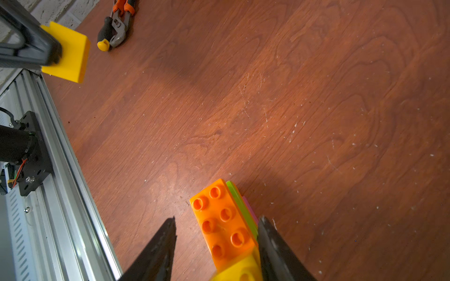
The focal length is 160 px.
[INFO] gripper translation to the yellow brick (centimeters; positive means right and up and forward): -13.3, +8.9, +9.0
